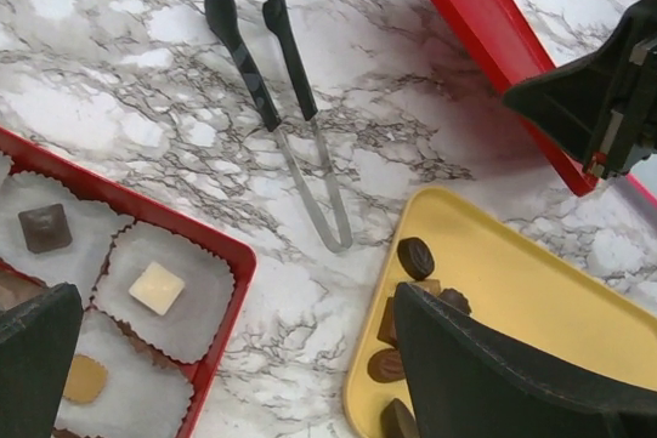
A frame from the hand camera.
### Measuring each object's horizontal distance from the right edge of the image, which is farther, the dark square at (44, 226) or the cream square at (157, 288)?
The dark square

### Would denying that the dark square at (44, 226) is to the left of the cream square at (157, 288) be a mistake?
Yes

